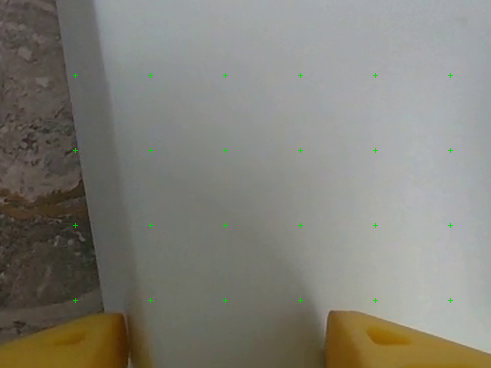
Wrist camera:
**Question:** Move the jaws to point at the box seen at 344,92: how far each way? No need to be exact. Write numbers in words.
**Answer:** Two centimetres to the right and four centimetres up

